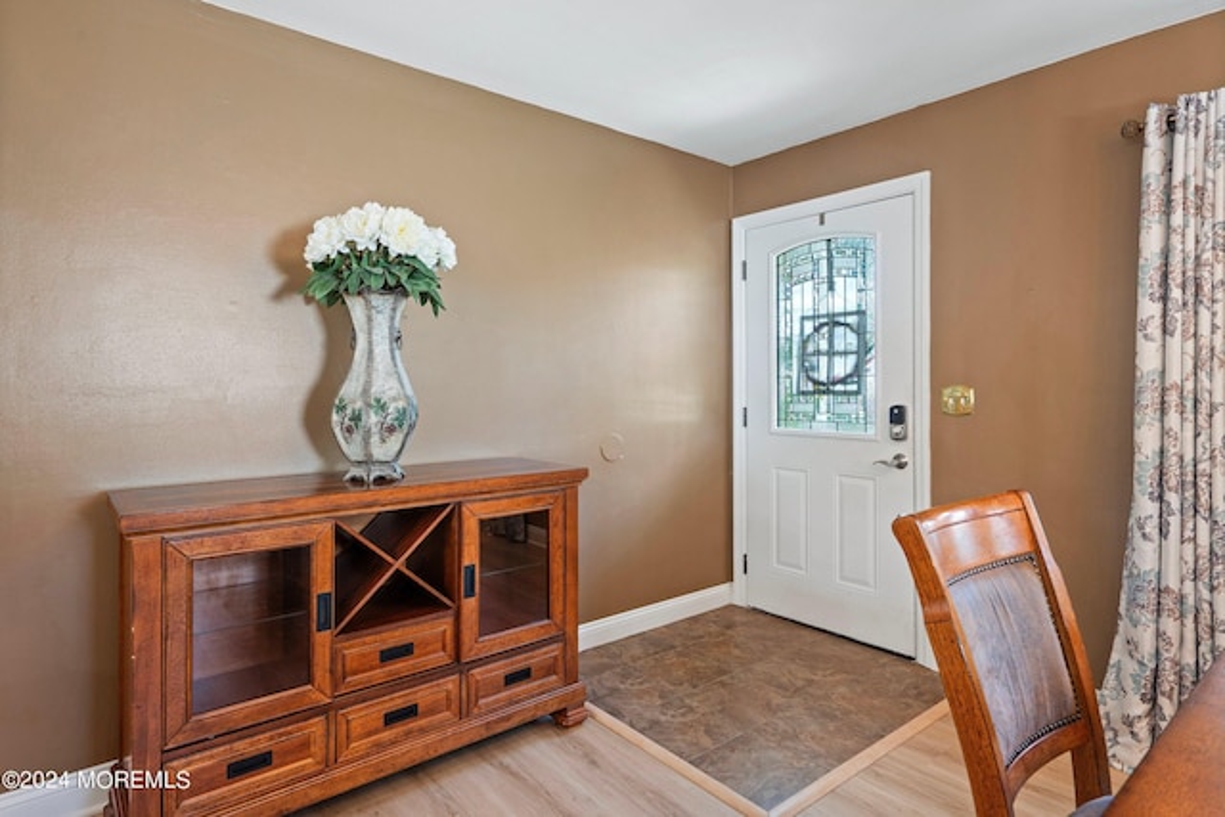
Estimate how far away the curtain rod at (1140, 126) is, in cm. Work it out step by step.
Opposite edges: (1120, 129), (1176, 119)
Actual span: about 19.1 cm
Span in the image = sqrt((1176 - 1120)^2 + (129 - 119)^2) = 57 px
Focal length: about 660 px
Distance = focal length * actual span / span in the image = 660 * 19.1 / 57 = 221.2 cm
